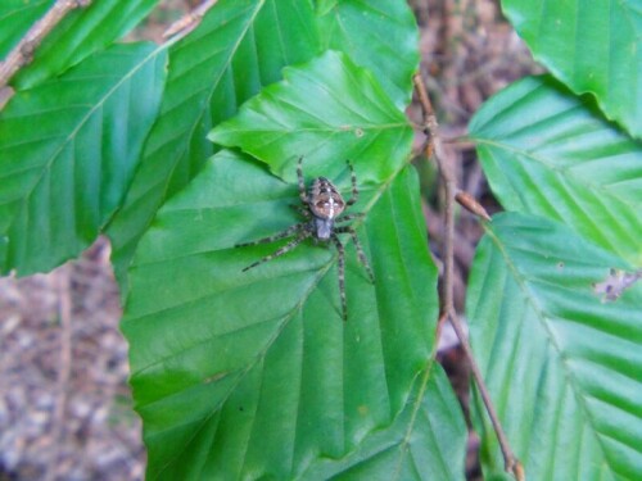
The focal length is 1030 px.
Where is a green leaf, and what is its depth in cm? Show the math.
Pixel: (322, 121)
Opposite edges: (215, 128), (407, 123)
Size in pixels = √((407 - 215)² + (128 - 123)²) = 192 px
True size ≈ 3.2 cm
Depth = focal length × true size / size in pixels = 1030 × 3.2 / 192 = 17.2 cm
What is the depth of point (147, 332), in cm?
16.1
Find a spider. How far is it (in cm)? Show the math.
Pixel: (321, 225)
Opposite edges: (302, 157), (343, 320)
Size in pixels = √((343 - 302)² + (320 - 157)²) = 168 px
True size ≈ 2.9 cm
Depth = focal length × true size / size in pixels = 1030 × 2.9 / 168 = 17.8 cm
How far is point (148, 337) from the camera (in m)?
0.161
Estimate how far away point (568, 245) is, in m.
0.177
